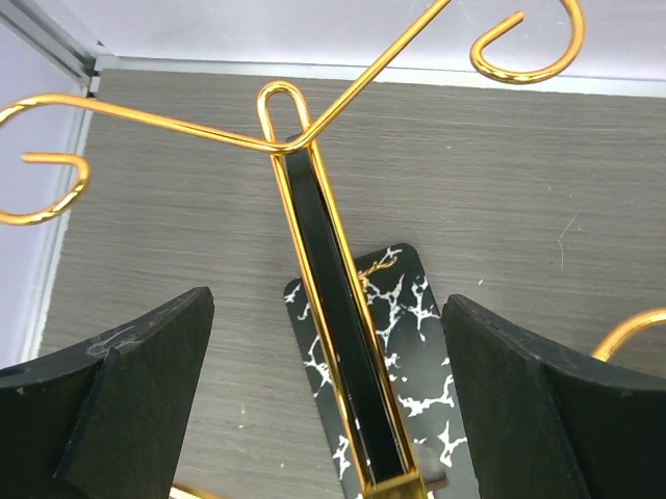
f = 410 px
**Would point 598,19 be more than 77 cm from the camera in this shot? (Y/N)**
N

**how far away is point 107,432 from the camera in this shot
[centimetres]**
8.0 cm

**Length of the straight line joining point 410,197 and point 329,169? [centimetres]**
9.2 cm

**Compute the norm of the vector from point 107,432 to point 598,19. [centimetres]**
46.7 cm

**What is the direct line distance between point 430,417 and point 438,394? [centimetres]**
2.2 cm

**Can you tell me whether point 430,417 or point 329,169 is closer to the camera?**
point 430,417

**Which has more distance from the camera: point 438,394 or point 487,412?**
point 438,394

